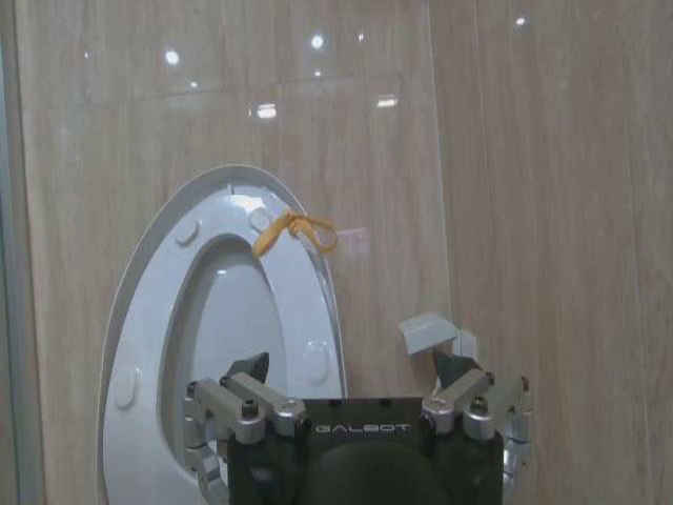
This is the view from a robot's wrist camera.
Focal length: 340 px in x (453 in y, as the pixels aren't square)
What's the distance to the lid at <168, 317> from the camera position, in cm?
It's 54.2 centimetres away.

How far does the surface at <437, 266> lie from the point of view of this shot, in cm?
87.4 centimetres.

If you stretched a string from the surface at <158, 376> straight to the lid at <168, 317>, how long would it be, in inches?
About 2.7 inches apart.

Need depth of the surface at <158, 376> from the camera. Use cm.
51.8 centimetres, roughly.

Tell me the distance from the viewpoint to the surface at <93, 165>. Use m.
Looks like 0.869 metres.

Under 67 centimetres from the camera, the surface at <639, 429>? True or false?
True.

